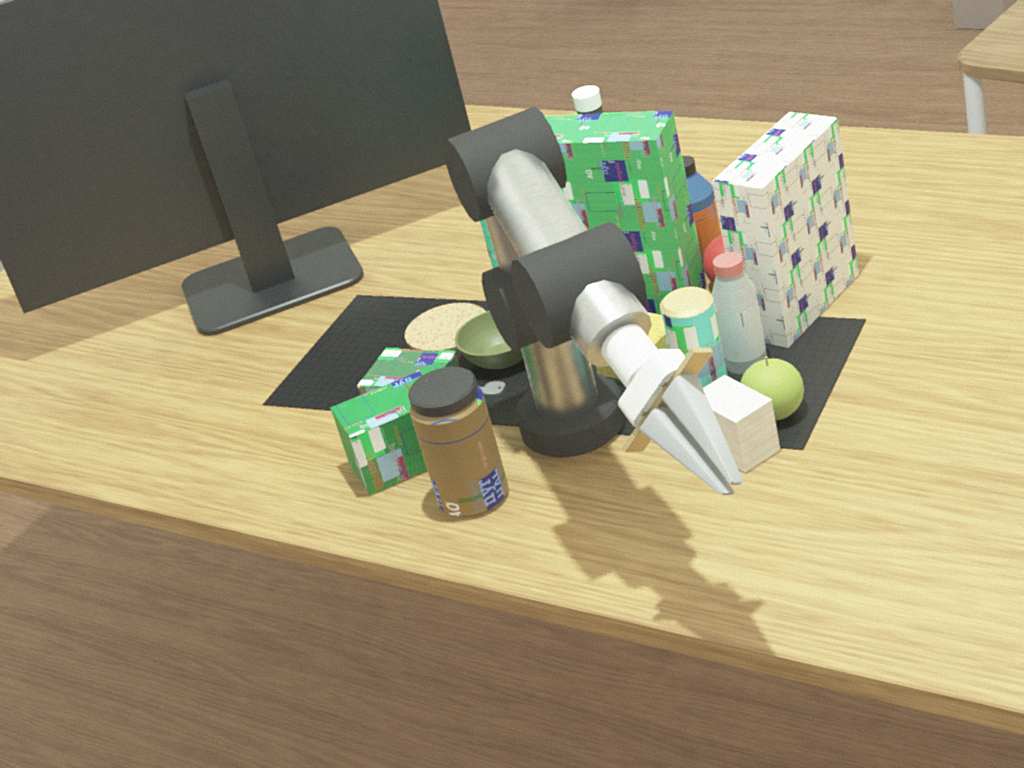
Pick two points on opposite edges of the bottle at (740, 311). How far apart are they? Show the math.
Physical size ≈ 4.4 cm
Edge pixels: (716, 316), (758, 308)
Apparent size = √((758 − 716)² + (316 − 308)²) = 43 px
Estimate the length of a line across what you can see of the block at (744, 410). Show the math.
Physical size ≈ 8.7 cm
Edge pixels: (730, 378), (765, 459)
Apparent size = √((765 − 730)² + (459 − 378)²) = 88 px
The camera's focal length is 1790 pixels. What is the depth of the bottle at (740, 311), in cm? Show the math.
Distance = focal length × physical size / apparent size = 1790 × 4.4 / 43 = 183.2 cm
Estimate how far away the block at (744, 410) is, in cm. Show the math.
Distance = focal length × physical size / apparent size = 1790 × 8.7 / 88 = 177.0 cm
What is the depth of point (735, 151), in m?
2.312
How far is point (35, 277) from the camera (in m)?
2.189
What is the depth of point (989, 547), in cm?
158.2
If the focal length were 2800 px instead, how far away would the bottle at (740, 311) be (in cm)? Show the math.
Distance = focal length × physical size / apparent size = 2800 × 4.4 / 43 = 286.5 cm
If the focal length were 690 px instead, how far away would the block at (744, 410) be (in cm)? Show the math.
Distance = focal length × physical size / apparent size = 690 × 8.7 / 88 = 68.2 cm
